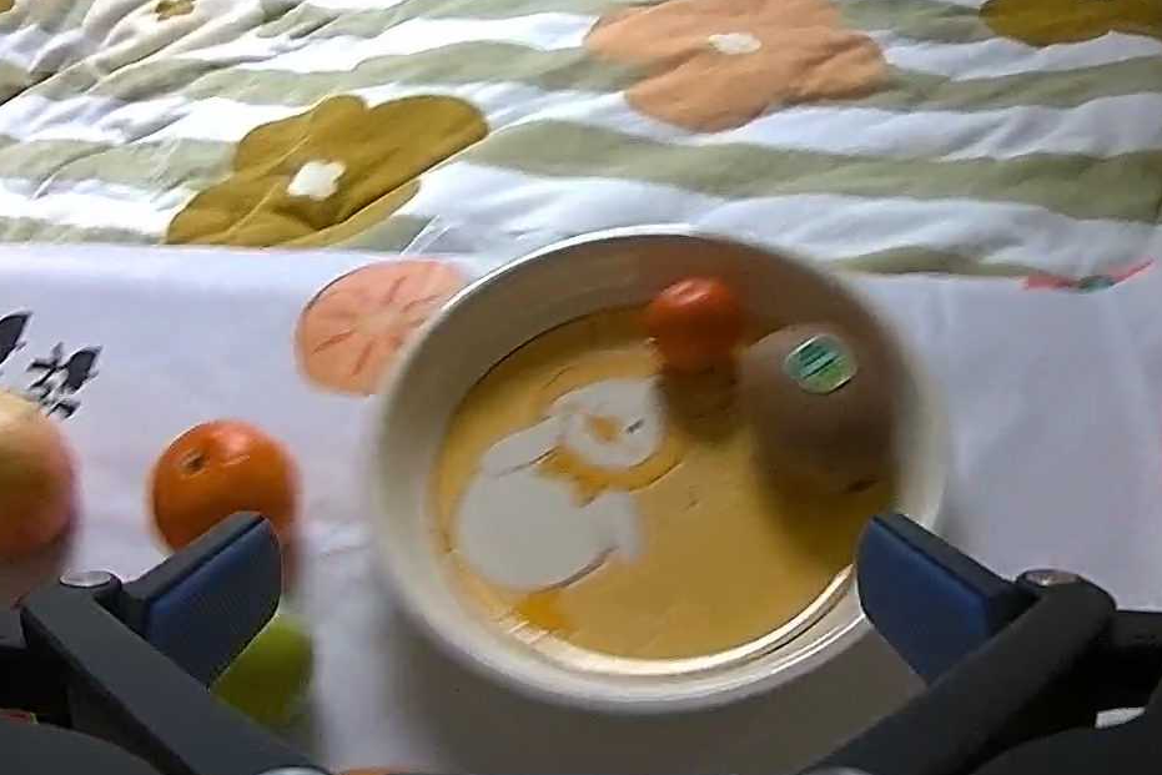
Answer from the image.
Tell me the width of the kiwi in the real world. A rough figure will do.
5 centimetres
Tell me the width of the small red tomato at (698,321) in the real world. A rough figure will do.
4 centimetres
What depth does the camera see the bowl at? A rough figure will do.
39 centimetres
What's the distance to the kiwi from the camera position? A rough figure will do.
30 centimetres
